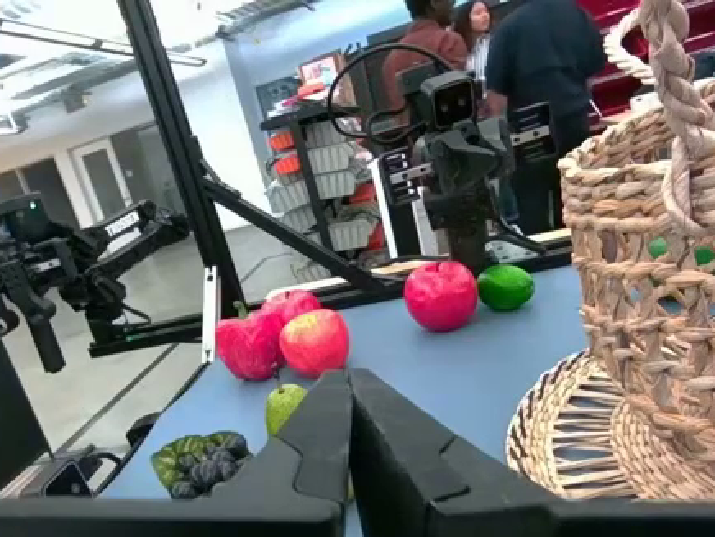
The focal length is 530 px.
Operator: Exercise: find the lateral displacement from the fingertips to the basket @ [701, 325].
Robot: right: 0.142 metres
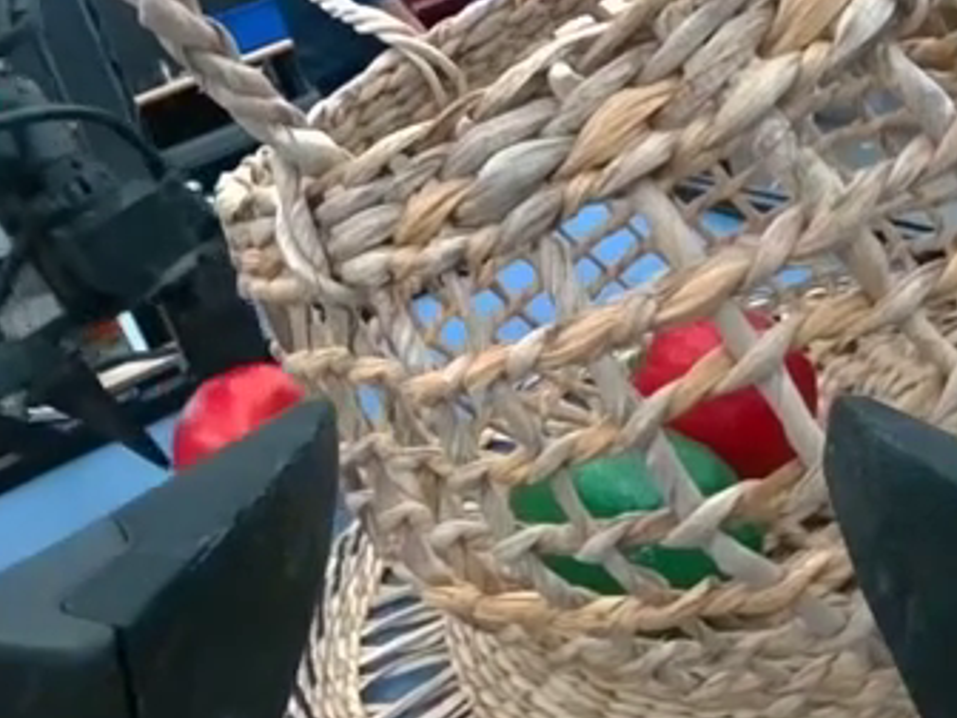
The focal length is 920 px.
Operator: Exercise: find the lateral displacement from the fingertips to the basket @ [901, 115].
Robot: right: 0.057 metres
